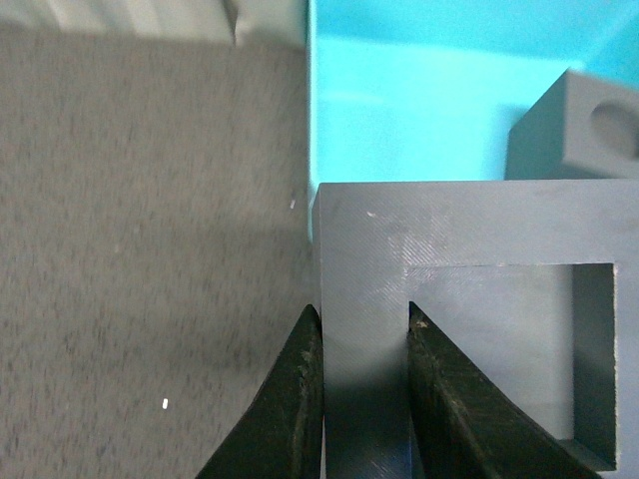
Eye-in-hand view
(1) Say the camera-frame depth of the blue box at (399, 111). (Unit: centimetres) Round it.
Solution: 37 cm
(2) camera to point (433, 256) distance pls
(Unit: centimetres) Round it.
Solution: 9 cm
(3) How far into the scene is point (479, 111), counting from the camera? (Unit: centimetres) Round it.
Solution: 38 cm
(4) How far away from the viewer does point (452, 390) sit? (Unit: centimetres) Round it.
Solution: 7 cm
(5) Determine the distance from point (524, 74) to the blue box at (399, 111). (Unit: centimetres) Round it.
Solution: 15 cm
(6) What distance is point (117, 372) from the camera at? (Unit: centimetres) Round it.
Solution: 26 cm
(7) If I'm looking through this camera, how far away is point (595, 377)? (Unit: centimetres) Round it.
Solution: 10 cm
